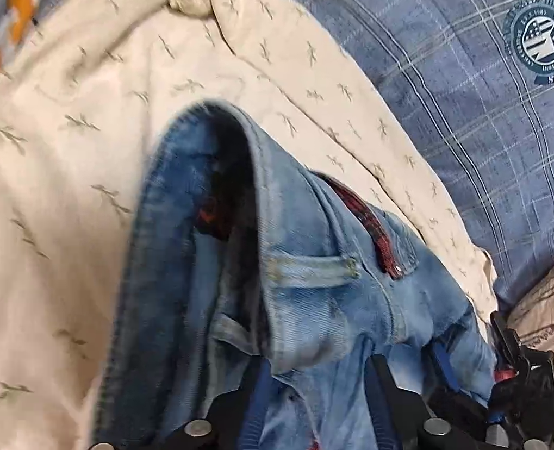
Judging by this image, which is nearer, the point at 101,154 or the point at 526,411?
the point at 101,154

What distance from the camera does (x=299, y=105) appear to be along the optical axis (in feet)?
1.038

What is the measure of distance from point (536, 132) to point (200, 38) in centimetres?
52.2

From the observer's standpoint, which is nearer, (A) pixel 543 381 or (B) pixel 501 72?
(A) pixel 543 381

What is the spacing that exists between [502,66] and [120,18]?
0.470 metres

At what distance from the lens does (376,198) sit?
1.180ft

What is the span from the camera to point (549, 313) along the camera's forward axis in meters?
0.531

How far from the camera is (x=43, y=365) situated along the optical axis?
0.112m

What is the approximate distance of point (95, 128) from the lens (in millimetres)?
164

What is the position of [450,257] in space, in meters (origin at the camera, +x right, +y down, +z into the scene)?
(0.270, 0.046, 0.477)

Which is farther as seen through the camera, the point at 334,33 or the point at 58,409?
the point at 334,33

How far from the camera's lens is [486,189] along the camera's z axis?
19.80 inches

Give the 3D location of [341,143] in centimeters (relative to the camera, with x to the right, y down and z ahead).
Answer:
(6.6, -8.7, 34.6)

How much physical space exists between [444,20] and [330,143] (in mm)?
247

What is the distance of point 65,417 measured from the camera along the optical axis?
110mm

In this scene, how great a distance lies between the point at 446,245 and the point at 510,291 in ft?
1.233

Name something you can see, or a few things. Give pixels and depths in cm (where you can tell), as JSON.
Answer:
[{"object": "blue plaid pillow", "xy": [449, 69], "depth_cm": 38.2}, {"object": "light blue jeans", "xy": [257, 299]}, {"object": "cream leaf-print sheet", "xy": [40, 178], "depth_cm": 13.4}]

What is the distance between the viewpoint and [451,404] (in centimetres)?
26.6
